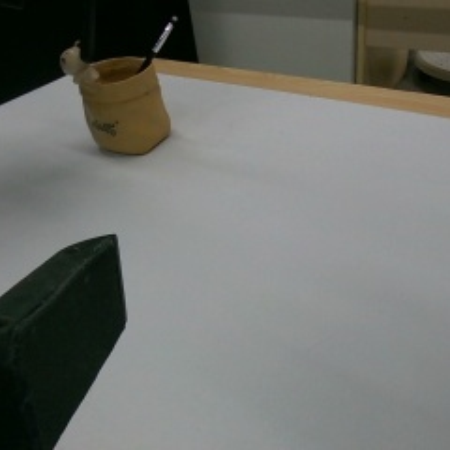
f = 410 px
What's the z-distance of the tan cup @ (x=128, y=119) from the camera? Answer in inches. around 15.4 inches
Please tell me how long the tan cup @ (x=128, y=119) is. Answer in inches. around 4.1 inches
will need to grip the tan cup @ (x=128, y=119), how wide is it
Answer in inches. around 2.9 inches
